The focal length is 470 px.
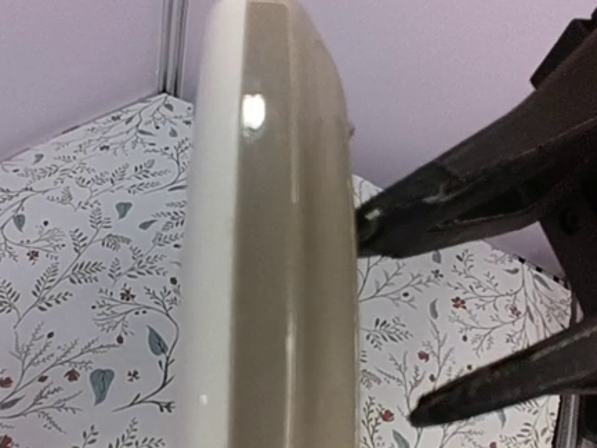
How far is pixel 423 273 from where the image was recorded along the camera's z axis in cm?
52.0

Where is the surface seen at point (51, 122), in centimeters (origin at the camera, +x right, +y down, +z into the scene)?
(-35.2, -15.2, 60.7)

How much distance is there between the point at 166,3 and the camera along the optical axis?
71.1cm

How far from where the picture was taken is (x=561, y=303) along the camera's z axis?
532 mm

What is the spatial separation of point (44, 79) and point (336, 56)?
41.2 cm

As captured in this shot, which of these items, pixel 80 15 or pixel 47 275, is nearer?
pixel 47 275

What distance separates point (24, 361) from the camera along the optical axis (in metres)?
0.32

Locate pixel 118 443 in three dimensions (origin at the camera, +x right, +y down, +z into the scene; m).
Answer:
(-0.127, 0.155, 0.293)

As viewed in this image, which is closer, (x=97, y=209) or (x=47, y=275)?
(x=47, y=275)

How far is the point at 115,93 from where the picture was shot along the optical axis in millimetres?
704

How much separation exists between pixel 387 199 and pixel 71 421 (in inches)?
12.72

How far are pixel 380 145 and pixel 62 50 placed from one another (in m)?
0.48

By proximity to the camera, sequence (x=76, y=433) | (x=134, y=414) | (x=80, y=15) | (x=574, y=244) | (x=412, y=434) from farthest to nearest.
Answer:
1. (x=80, y=15)
2. (x=412, y=434)
3. (x=134, y=414)
4. (x=76, y=433)
5. (x=574, y=244)

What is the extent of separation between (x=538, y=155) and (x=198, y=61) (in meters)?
0.79

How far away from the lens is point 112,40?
0.65 meters

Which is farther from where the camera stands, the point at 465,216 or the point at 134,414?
the point at 134,414

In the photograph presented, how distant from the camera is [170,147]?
0.62 meters

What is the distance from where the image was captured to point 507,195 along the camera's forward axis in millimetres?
104

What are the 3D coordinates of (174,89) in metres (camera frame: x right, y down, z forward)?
(-0.220, -0.247, 0.812)

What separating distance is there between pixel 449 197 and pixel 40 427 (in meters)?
0.34

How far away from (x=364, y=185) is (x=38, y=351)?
46.1 centimetres

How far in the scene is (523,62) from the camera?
535 millimetres

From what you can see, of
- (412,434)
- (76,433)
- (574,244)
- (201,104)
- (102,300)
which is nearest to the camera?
(201,104)
